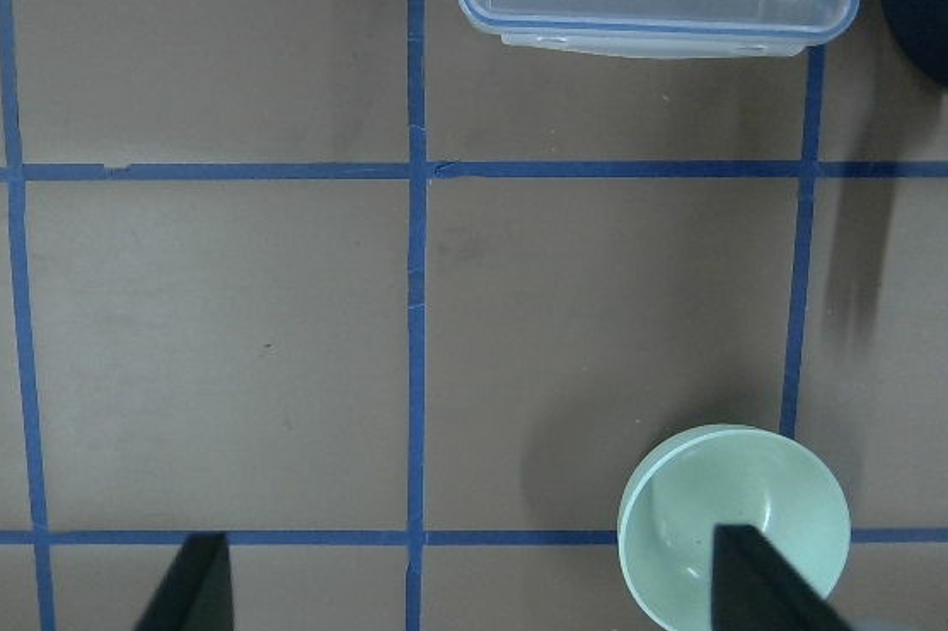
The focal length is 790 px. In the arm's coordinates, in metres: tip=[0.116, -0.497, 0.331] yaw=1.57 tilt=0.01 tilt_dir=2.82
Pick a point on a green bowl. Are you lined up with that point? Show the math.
Green bowl: pixel (713, 474)
Going straight down, the gripper lands at: (429, 308)
Offset right in the picture: about 0.177 m
Offset up in the picture: about -0.112 m
Picture right, in the arm's axes = (cos(yaw), sin(yaw)) = (cos(1.57), sin(1.57)) = (0.001, 1.000)
Picture up, in the arm's axes = (-sin(yaw), cos(yaw)) = (-1.000, 0.001)
Move = offset right * picture right + offset up * picture up = 0.177 * (0.001, 1.000) + (-0.112) * (-1.000, 0.001) = (0.112, 0.177) m
Target = tip + move = (0.116, -0.497) + (0.112, 0.177) = (0.228, -0.320) m
Distance to move = sqrt(0.112^2 + 0.177^2) = 0.209 m
Lined up (within 0.02 m)? 0.209 >= 0.02, so no
